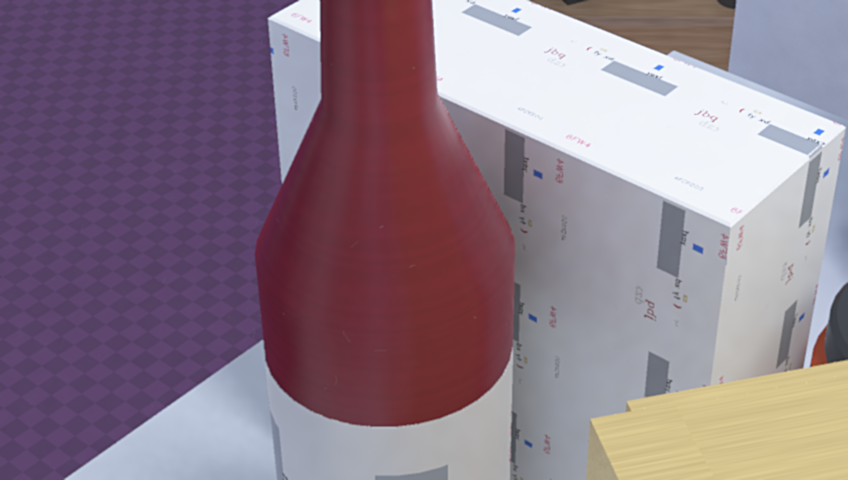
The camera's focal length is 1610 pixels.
Please compare the surface at x=538, y=475 and the surface at x=209, y=114 and say which is nearer to the camera.
(a) the surface at x=209, y=114 (b) the surface at x=538, y=475
b
Find the depth of the surface at x=695, y=275.
(a) 46 centimetres (b) 25 centimetres (c) 14 centimetres
a
How far is the surface at x=787, y=364 located from the surface at x=209, y=114?
(a) 855 centimetres (b) 424 centimetres (c) 210 centimetres (d) 1725 centimetres
c
Where along the depth axis is the surface at x=721, y=440, counting from the camera?
(a) 76 centimetres (b) 118 centimetres (c) 49 centimetres (d) 32 centimetres
d
Compute the depth of the surface at x=787, y=364 in camera coordinates.
(a) 52 centimetres (b) 37 centimetres
a
depth from camera for the surface at x=547, y=183
(a) 48 centimetres (b) 31 centimetres
a
Please estimate how far the surface at x=538, y=475 lies from the surface at x=213, y=279.
(a) 171 centimetres (b) 252 centimetres (c) 371 centimetres (d) 116 centimetres
a
the depth at the surface at x=213, y=279?
(a) 715 centimetres (b) 399 centimetres (c) 124 centimetres (d) 223 centimetres
d
